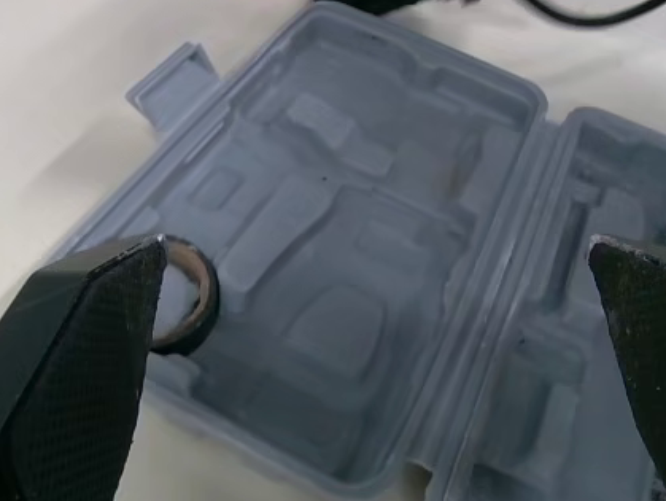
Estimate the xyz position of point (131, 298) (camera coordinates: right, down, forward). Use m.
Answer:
(-0.028, 0.006, 0.085)

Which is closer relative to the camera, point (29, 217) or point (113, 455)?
point (113, 455)

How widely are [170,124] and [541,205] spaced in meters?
0.138

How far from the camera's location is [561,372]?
0.660 ft

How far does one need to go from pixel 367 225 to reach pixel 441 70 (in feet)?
0.297

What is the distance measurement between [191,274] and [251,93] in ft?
0.300

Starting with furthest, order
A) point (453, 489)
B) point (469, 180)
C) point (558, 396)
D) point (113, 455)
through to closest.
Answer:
point (469, 180), point (558, 396), point (453, 489), point (113, 455)

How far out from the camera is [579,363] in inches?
8.04

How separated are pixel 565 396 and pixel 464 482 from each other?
50mm

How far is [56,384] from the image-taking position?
6.4cm

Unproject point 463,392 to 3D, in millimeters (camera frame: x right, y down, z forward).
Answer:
(38, 41, 185)

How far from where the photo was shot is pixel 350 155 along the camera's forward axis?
0.239 metres

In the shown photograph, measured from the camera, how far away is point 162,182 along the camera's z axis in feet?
0.710

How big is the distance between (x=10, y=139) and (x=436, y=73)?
17.7 cm

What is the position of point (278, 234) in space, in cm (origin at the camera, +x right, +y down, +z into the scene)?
(-1.9, -0.6, 21.5)

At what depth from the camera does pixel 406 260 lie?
219 mm

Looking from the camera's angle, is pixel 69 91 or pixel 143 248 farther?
pixel 69 91

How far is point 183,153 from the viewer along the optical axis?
0.734 ft

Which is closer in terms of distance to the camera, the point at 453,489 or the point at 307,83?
the point at 453,489

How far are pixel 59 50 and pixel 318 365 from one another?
0.613 feet

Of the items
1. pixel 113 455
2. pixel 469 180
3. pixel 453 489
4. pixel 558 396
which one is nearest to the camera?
pixel 113 455

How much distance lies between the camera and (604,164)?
25.6cm

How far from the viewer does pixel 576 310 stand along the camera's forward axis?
0.695 feet
